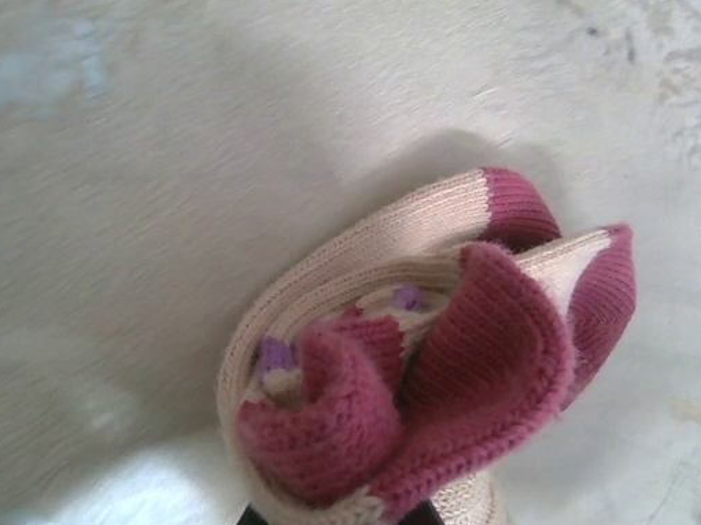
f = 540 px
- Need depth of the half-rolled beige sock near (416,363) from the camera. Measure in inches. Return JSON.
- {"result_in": 4}
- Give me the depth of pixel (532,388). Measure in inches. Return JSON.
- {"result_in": 3}
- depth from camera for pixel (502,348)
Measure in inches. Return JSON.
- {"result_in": 3}
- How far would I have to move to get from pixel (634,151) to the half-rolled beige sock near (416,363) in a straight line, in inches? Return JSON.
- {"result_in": 6}
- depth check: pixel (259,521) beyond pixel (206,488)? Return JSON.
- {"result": false}
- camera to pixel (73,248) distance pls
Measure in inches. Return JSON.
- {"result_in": 3}
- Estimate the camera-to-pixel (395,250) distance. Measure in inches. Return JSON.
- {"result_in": 5}
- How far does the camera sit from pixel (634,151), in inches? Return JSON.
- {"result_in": 8}
